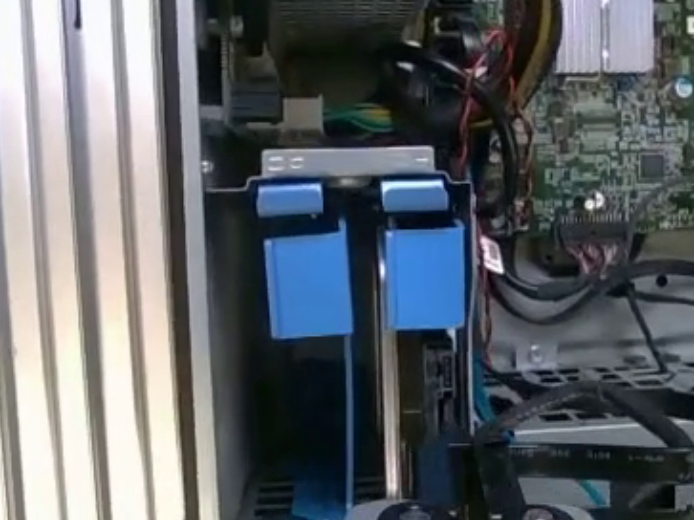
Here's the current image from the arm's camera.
- Tell me the distance between the camera and pixel column 77, row 463. Give it in millimeters. Return JSON.
- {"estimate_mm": 352}
- Tell me the distance between the camera and pixel column 129, row 16. Give it in millimeters. Return JSON.
- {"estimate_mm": 342}
- Tell me the distance between the camera and pixel column 331, row 406. Give it in millimeters. Return JSON.
- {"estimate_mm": 336}
- Tell me the distance between the camera and pixel column 163, row 379. Give it in millimeters. Return JSON.
- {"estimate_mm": 351}
- Tell me the distance between the camera and pixel column 658, row 241. Give it in millimeters. Return JSON.
- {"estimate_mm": 345}
- Tell me the distance between the camera and pixel column 184, row 163. Give it in millimeters. Return JSON.
- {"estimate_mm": 181}
- Would you say pixel column 73, row 454 sits under 180mm away from the camera? Return JSON.
- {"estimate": false}
